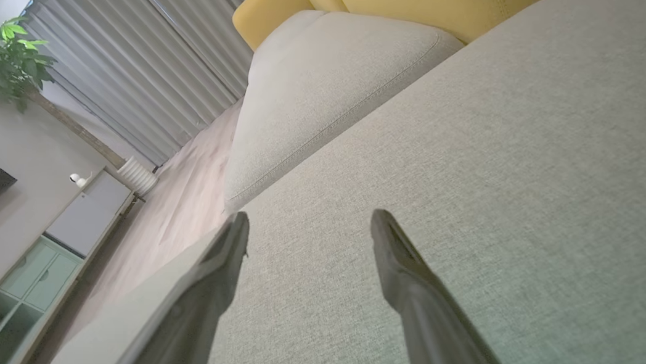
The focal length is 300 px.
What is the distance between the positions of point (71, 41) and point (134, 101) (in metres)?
0.818

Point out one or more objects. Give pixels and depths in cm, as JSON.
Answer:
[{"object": "potted plant", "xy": [0, 60], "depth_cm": 227.3}]

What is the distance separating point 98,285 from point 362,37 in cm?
233.1

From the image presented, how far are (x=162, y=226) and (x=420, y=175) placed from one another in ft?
6.912

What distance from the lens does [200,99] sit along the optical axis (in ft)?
11.676

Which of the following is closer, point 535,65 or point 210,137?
point 535,65

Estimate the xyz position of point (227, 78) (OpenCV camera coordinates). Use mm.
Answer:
(-1094, -1185, 3483)

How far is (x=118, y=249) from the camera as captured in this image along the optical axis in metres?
2.299

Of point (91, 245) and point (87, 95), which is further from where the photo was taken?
point (87, 95)

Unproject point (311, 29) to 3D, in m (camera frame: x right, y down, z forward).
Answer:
(-0.047, -0.605, 1.230)

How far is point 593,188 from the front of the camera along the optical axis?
0.163m

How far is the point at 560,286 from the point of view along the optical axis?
141mm

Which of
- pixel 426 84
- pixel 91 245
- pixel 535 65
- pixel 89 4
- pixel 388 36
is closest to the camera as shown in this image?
pixel 535 65

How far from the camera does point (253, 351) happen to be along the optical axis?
21.2 cm

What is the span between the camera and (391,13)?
852 millimetres

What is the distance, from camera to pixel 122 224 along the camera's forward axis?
9.024ft

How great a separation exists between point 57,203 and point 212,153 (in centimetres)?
137.5

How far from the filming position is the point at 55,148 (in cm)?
266.7
